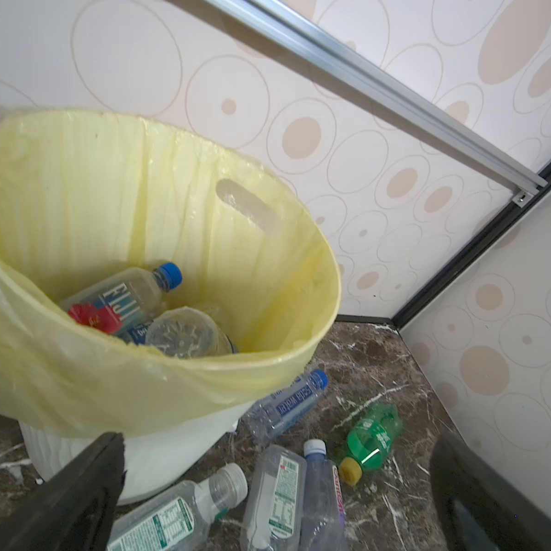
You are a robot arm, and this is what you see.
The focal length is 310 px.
Q: If you push the blue cap at <168, 276> toward the centre of the photo, on which side of it are you, right or left?
A: right
B: left
A: B: left
Q: Which way should the gripper move sideways to bump into the blue cap at <168, 276>, left or right, from the camera's view?
A: left
B: right
A: A: left
